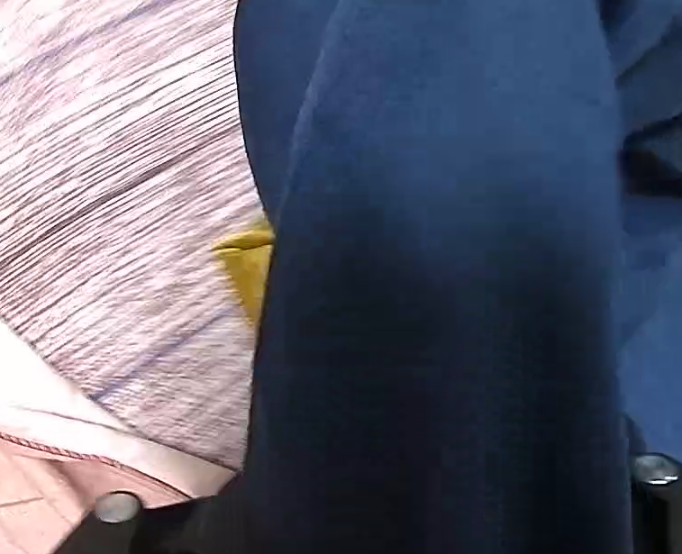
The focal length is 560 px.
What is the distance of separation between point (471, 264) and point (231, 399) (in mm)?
203

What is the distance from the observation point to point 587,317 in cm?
7.1

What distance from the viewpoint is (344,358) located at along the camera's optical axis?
71mm

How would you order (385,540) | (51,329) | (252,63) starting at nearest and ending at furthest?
(385,540) < (252,63) < (51,329)

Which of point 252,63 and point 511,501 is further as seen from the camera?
point 252,63

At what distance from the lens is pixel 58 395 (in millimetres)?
231

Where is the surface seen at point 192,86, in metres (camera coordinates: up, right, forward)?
(0.093, -0.079, 0.262)

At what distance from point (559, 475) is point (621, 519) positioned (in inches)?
0.46

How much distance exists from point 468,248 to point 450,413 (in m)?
0.022

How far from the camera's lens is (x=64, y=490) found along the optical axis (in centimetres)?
22.1

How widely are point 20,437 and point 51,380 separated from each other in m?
0.032

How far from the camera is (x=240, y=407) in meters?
0.253

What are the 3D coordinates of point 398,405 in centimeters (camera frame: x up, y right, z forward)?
(-1.6, 0.7, 6.8)

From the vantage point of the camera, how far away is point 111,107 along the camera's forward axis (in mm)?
252

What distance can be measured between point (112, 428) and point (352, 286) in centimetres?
20.9

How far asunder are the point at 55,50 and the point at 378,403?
27.0cm

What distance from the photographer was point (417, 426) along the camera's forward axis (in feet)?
0.221

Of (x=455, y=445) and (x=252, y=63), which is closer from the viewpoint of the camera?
(x=455, y=445)

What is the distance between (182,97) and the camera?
261 millimetres

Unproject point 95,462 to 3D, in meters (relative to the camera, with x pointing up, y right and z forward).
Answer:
(-0.086, -0.118, 0.230)

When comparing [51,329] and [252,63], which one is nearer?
[252,63]

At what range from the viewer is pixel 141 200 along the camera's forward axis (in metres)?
0.252

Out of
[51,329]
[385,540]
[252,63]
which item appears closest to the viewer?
[385,540]
